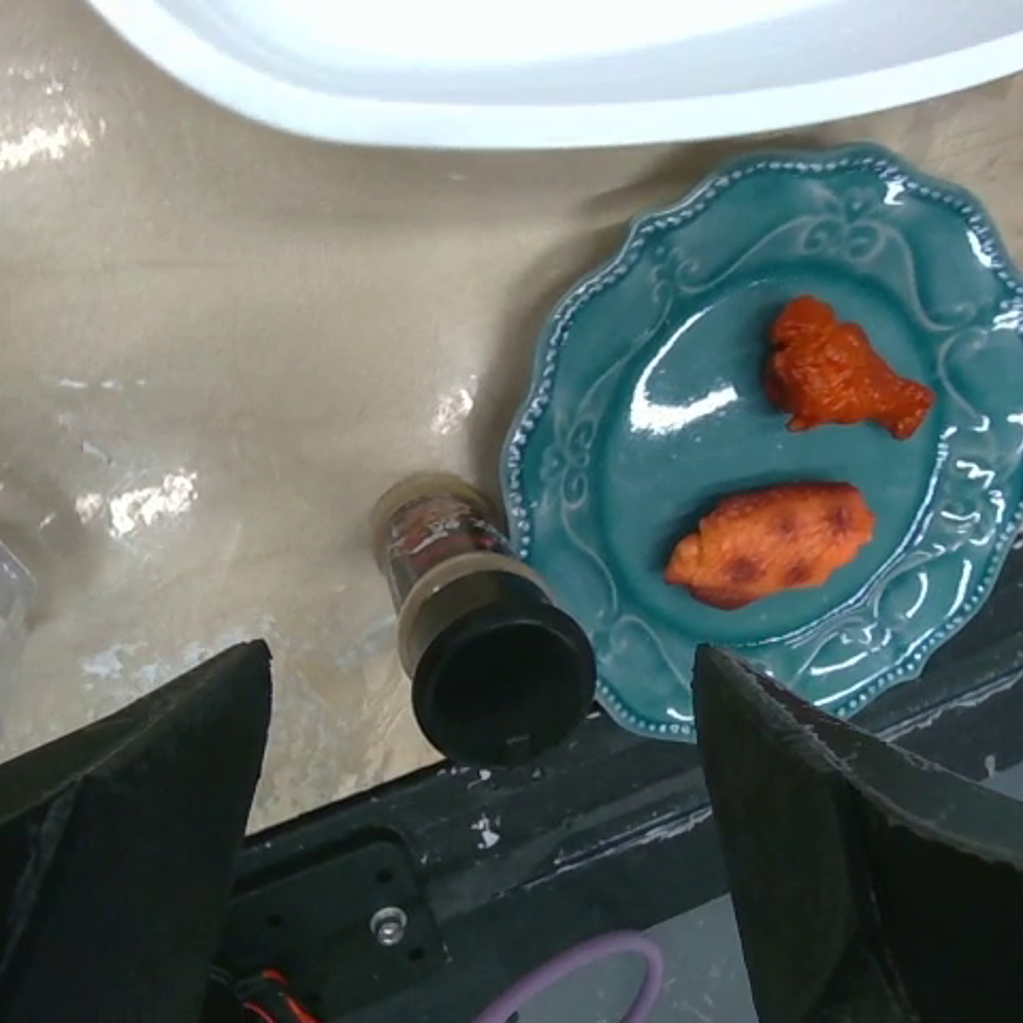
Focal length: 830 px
### need width of the small sauce bottle at x=499, y=666
Answer in centimetres. Tell me briefly.
About 3.5cm.

### need distance the small sauce bottle at x=499, y=666 to the teal plate at x=646, y=420
Answer in centimetres. Tell me briefly.
12.3cm

### Distance of the teal plate at x=646, y=420 from the lens in centimetres? Tell me briefly.
27.1cm.

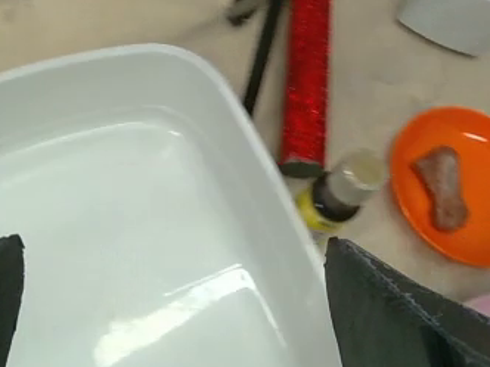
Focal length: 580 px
### need width of the bottle at x=337, y=193
Answer in centimetres. Tell me briefly.
About 3.2cm.

### Distance of the bottle at x=337, y=193 from the lens in centimetres? Tell me briefly.
35.7cm.

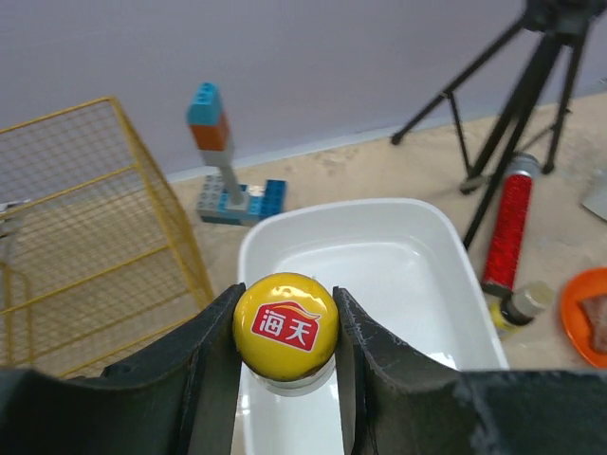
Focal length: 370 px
### need width of the red glitter microphone at x=524, y=170
Answer in centimetres. Tell me briefly.
About 3.7cm.

### Distance of the red glitter microphone at x=524, y=170 from the lens in centimetres? Tell me briefly.
54.0cm.

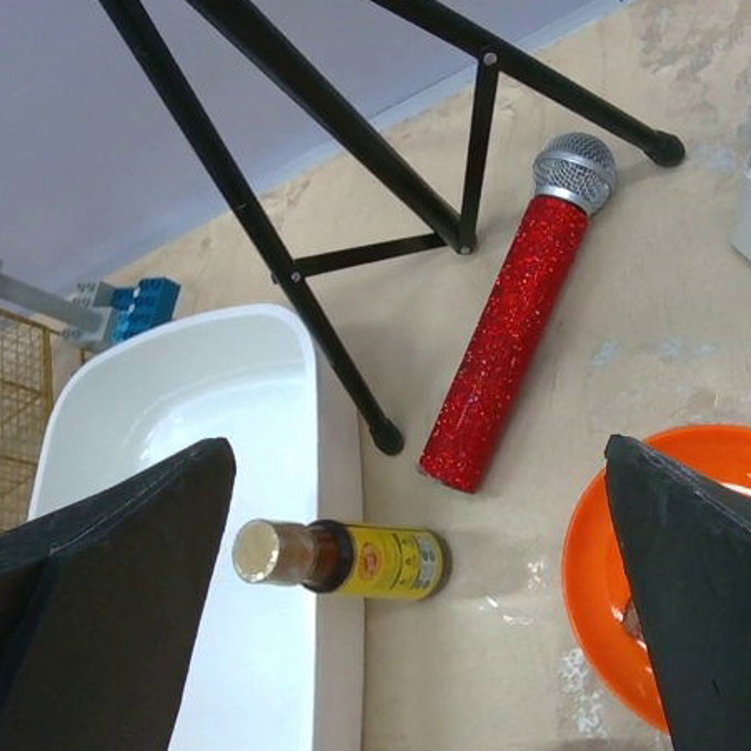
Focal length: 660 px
### Distance of the red glitter microphone at x=576, y=164 from the lens in centimetres? Tell me briefly.
38.3cm.

